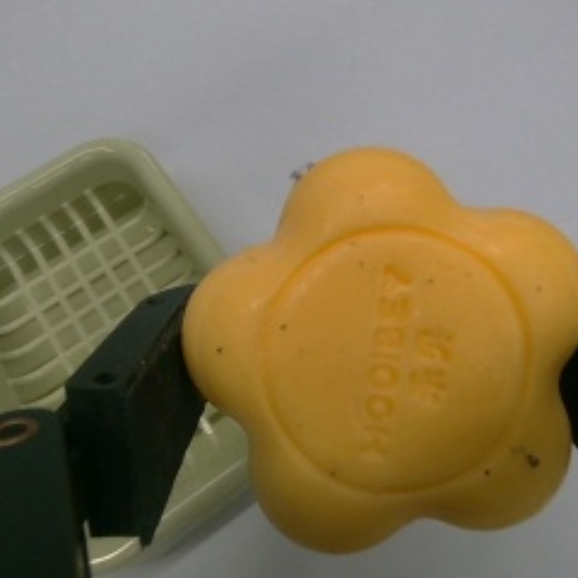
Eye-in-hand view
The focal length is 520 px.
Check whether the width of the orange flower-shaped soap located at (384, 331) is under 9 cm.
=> yes
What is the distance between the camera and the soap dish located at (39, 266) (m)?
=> From the lens, the soap dish located at (39, 266) is about 0.179 m away.
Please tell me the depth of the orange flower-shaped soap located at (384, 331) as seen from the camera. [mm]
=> The z-distance from the camera to the orange flower-shaped soap located at (384, 331) is 68 mm.
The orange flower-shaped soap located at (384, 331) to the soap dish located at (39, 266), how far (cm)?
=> The estimated distance from the soap dish located at (39, 266) to the orange flower-shaped soap located at (384, 331) is 15.2 cm.
